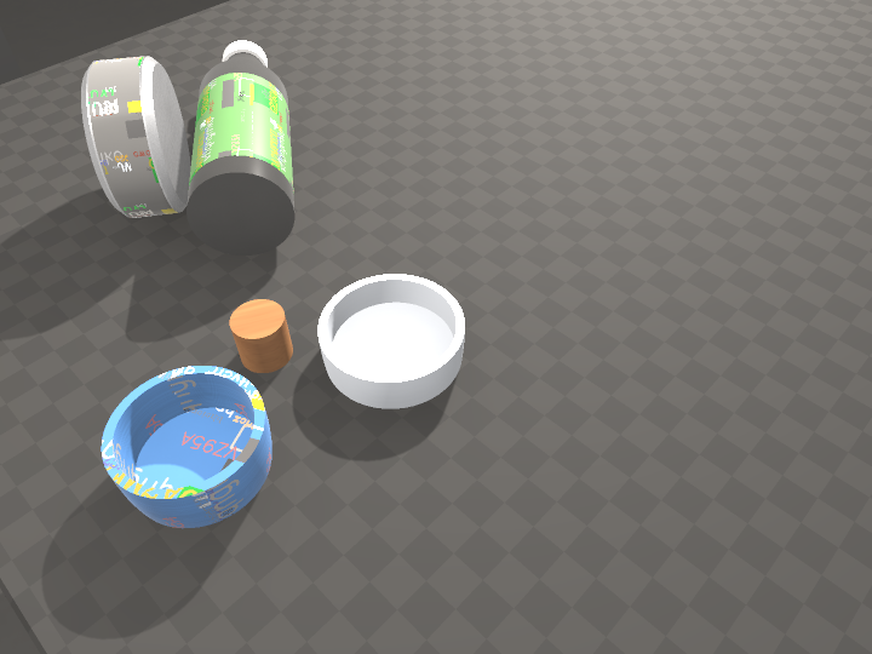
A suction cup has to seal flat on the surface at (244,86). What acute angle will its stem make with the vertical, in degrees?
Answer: 12
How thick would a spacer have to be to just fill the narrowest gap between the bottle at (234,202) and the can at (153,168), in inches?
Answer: 0.3
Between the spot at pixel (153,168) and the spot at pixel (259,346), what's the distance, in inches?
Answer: 4.7
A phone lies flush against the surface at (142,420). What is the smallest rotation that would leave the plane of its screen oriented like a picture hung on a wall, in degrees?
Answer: 3
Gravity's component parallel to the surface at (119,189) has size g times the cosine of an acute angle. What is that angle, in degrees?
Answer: 4
